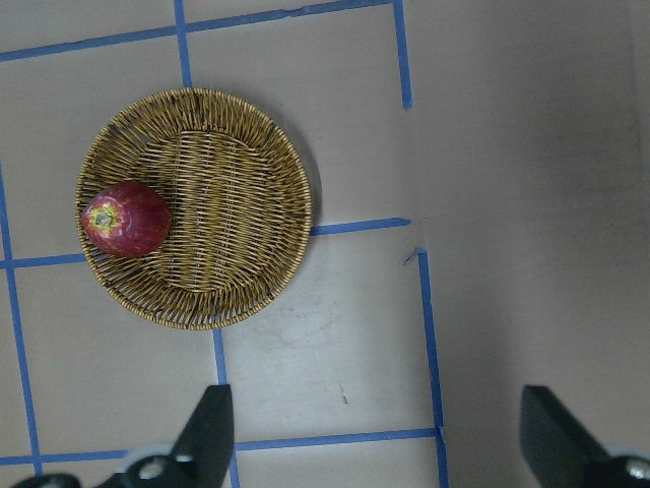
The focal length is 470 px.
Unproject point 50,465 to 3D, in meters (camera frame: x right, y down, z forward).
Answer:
(-0.328, 0.259, 0.554)

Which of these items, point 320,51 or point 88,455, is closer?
point 320,51

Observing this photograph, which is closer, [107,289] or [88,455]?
[107,289]

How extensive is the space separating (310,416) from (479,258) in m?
0.258

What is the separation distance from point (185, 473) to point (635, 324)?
0.538 meters

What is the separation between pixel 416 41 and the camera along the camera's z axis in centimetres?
50.7

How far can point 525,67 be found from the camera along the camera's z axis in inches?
19.72

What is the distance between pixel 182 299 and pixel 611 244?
46.9cm

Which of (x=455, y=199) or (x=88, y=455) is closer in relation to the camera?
(x=455, y=199)

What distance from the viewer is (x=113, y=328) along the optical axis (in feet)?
1.778

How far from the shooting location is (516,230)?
20.01 inches

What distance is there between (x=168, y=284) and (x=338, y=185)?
22.0cm

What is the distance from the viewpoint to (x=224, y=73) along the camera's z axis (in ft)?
1.712

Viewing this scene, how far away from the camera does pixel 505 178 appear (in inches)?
19.95

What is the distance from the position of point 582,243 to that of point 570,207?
40 millimetres

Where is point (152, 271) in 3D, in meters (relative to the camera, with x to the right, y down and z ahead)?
(-0.196, 0.029, 0.528)

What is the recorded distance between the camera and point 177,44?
0.524 m

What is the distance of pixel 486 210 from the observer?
510 millimetres

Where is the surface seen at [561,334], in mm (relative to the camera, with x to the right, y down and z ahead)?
(253, 97, 510)

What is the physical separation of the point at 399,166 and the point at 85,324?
15.78 inches

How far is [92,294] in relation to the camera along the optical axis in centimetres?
54.1
